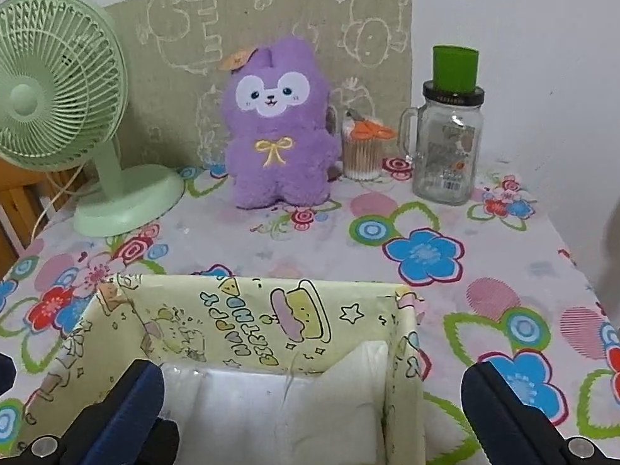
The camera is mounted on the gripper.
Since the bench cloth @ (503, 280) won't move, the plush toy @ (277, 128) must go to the right in the image to meet it.
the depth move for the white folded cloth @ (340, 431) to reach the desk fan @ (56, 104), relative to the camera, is farther
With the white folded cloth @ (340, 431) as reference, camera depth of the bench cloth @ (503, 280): farther.
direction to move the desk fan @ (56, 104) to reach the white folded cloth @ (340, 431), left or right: right
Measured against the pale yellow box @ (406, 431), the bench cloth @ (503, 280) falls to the right in the image.
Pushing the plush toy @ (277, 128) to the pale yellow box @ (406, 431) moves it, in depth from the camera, closer
